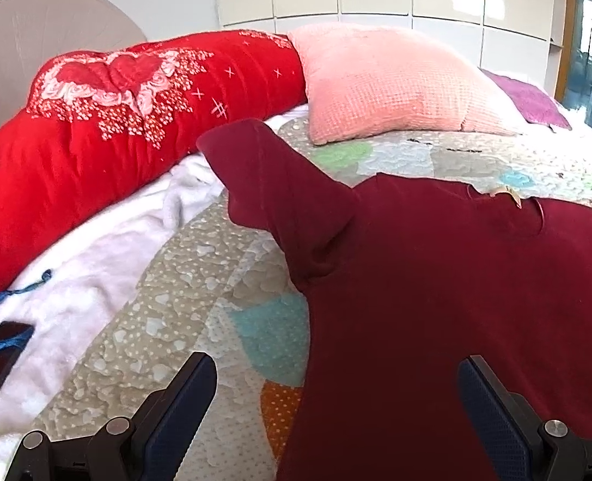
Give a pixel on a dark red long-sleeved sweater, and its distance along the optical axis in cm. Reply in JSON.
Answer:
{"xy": [477, 326], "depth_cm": 21.7}

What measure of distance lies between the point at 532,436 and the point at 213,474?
17.9 centimetres

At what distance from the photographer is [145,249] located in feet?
1.202

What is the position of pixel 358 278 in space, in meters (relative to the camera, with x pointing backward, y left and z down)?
(-0.269, -0.050, 0.031)

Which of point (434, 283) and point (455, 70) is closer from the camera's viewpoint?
point (434, 283)

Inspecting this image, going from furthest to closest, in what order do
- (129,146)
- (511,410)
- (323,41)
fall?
(323,41), (129,146), (511,410)

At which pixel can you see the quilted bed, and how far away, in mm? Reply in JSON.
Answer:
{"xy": [209, 299], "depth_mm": 286}

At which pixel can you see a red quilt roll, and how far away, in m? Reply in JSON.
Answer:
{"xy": [69, 145], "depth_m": 0.354}

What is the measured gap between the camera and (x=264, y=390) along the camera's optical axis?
0.691ft

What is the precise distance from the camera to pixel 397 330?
225 mm

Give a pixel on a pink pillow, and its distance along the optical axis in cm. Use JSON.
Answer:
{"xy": [396, 80], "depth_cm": 48.4}

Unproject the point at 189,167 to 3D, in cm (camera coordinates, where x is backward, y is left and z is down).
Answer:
(-50.7, 16.9, -11.7)

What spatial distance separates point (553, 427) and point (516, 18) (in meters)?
2.259

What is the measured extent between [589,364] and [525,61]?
7.018 ft

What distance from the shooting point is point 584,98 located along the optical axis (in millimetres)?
2009

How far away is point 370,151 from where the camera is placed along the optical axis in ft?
1.574

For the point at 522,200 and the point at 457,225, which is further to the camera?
the point at 522,200

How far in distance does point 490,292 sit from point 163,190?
1.443 feet

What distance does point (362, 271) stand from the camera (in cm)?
27.4

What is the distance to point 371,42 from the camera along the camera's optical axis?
52.9 centimetres

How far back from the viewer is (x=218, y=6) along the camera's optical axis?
1.913m
